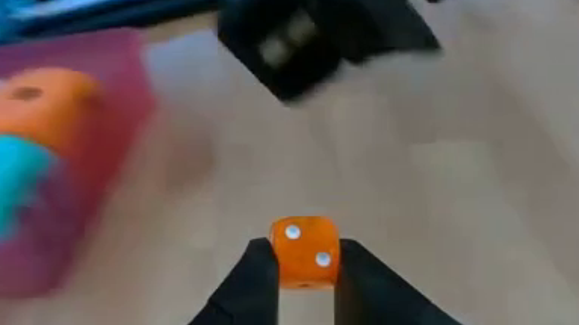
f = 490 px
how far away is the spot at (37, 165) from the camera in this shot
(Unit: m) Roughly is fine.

The spot at (37, 165) is at a depth of 0.31 m.

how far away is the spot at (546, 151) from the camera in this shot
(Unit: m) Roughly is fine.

The spot at (546, 151) is at a depth of 0.33 m.

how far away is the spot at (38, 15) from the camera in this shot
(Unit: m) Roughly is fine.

The spot at (38, 15) is at a depth of 0.59 m.

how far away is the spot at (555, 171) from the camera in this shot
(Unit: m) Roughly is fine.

The spot at (555, 171) is at a depth of 0.32 m.

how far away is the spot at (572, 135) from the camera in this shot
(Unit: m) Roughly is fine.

The spot at (572, 135) is at a depth of 0.34 m.

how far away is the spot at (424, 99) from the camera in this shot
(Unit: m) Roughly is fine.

The spot at (424, 99) is at a depth of 0.39 m.

